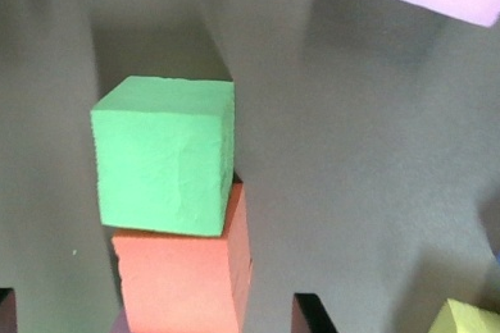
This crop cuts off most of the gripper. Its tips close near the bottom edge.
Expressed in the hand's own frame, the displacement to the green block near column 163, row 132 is 0.000 meters right, 0.057 meters up and 0.061 meters forward.
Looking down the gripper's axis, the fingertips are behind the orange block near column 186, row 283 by 0.081 meters.
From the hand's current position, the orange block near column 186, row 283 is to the right.
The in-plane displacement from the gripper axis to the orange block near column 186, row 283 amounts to 0.010 meters right and 0.020 meters down.
